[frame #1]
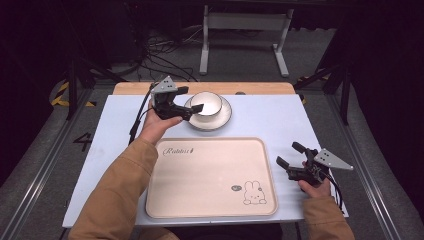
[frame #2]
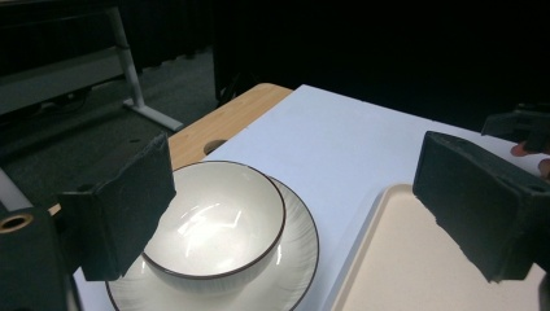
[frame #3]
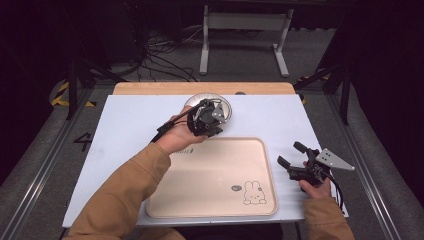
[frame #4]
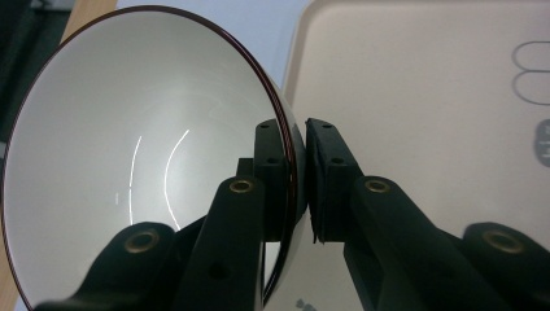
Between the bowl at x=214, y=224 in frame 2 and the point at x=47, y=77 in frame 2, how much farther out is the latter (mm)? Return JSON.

{"value_mm": 994}

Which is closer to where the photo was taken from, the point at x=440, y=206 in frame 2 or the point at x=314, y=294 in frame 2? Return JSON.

{"value": "point at x=440, y=206 in frame 2"}

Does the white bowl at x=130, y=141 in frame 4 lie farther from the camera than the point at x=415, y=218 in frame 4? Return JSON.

{"value": true}

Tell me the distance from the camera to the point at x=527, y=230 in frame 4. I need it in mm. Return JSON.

{"value_mm": 175}

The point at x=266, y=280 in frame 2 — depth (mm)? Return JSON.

{"value_mm": 242}

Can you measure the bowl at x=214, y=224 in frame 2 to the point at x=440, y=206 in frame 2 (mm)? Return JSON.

{"value_mm": 225}

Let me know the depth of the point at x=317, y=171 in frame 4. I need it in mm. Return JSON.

{"value_mm": 90}

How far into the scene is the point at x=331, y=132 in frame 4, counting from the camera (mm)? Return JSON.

{"value_mm": 102}

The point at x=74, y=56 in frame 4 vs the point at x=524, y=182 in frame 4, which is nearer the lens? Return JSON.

{"value": "point at x=74, y=56 in frame 4"}

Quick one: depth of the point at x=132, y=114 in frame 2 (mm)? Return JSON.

{"value_mm": 1722}

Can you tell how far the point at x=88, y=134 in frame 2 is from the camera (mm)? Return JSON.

{"value_mm": 1545}

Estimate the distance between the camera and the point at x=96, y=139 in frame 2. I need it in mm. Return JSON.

{"value_mm": 1507}

